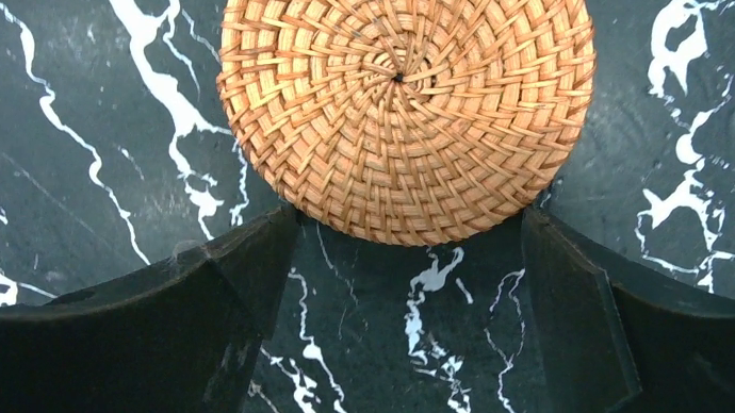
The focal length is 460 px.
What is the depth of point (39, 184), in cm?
15.2
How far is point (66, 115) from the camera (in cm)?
14.3
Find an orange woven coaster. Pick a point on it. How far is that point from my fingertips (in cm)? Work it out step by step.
Where the fingertips would meet: at (404, 217), depth ≈ 14.9 cm
Orange woven coaster: at (407, 51), depth ≈ 12.3 cm
Ahead = object depth - fingertip depth = 12.3 - 14.9 = -2.6 cm
Right of the fingertips ≈ 0.2 cm
Down from the fingertips ≈ -4.7 cm
Straight-line distance = sqrt(ahead^2 + right^2 + down^2) = sqrt((-2.6)^2 + 0.2^2 + (-4.7)^2) = 5.4 cm
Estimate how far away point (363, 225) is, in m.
0.134
